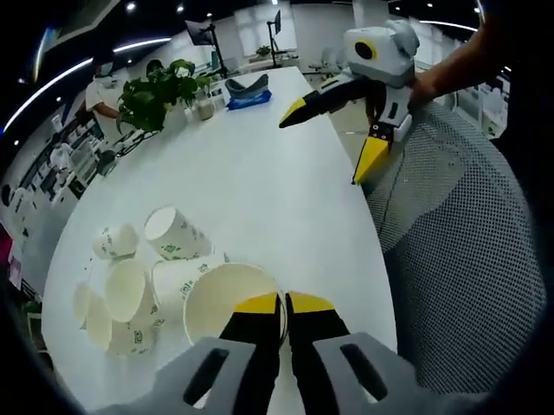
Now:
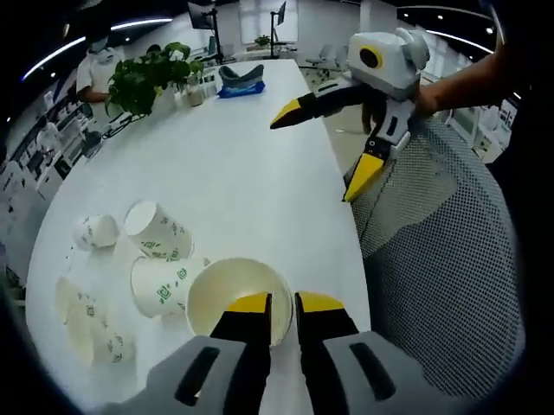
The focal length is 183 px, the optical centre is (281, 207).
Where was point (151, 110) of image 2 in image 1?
[162, 126]
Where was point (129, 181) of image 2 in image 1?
[146, 194]
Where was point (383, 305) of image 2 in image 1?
[405, 298]
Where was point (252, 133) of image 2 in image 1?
[264, 140]
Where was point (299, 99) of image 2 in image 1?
[304, 98]
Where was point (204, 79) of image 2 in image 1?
[212, 93]
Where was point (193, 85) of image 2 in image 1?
[201, 99]
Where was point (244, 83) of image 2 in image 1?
[251, 93]
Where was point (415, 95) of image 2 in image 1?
[411, 81]
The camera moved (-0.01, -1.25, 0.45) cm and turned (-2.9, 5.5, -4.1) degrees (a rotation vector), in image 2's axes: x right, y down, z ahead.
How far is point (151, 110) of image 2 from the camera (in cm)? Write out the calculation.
Match in image 1: (162, 126)
Lens distortion: too large to triangulate
Depth by eye ≈ 47.7 cm
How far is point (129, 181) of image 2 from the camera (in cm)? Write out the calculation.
Match in image 1: (146, 194)
Lens distortion: too large to triangulate
Depth by eye ≈ 32.0 cm
